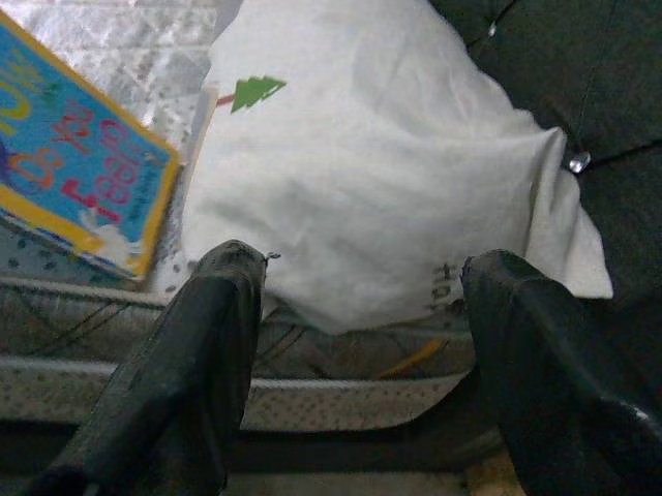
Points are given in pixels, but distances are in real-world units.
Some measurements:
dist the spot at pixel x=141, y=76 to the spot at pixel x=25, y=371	34.8 cm
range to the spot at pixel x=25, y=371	31.8 cm
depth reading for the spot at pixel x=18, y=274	29.3 cm
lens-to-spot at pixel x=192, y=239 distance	29.1 cm
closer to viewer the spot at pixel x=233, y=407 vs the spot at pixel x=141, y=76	The spot at pixel x=233, y=407
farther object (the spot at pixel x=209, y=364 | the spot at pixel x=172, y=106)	The spot at pixel x=172, y=106
